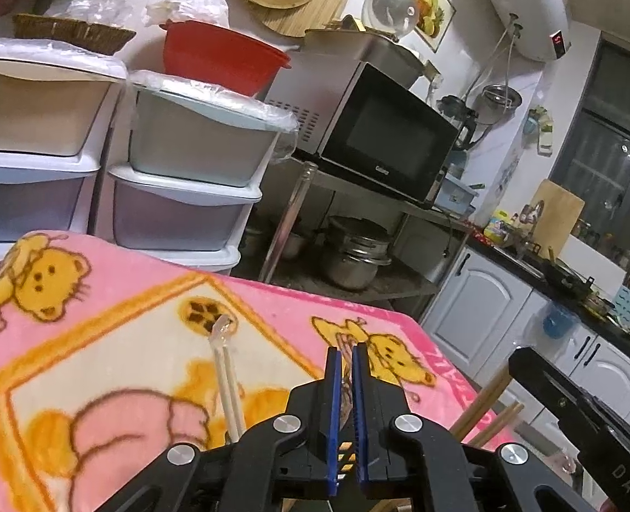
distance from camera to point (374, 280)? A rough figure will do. 54 in, roughly.
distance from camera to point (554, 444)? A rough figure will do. 46 in, roughly.
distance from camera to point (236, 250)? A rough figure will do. 31 in, roughly.
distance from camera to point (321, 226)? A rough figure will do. 52 in, roughly.
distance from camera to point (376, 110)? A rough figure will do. 30 in, roughly.
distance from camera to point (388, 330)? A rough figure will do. 26 in, roughly.
